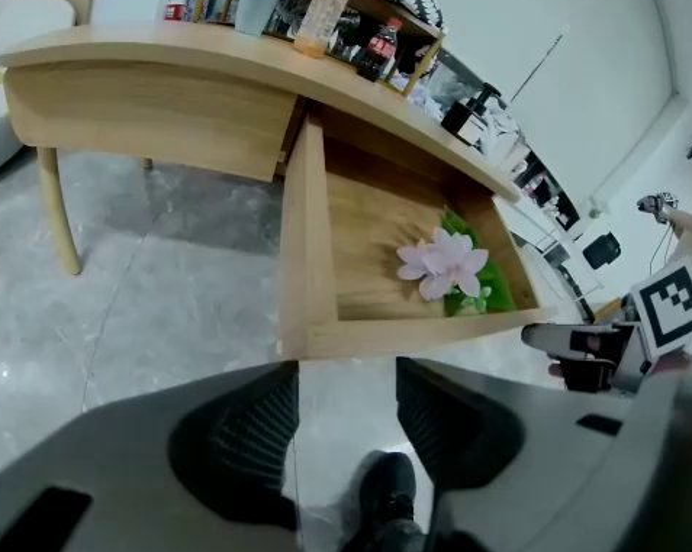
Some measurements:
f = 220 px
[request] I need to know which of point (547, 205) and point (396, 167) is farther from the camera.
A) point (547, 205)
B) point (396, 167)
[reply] A) point (547, 205)
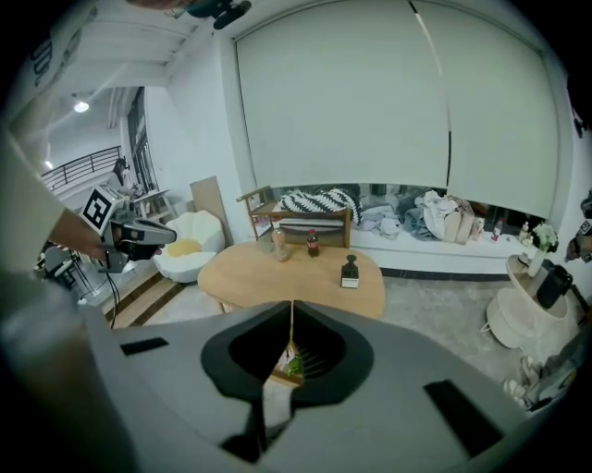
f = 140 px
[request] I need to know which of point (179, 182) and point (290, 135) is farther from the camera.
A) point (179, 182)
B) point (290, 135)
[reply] A) point (179, 182)
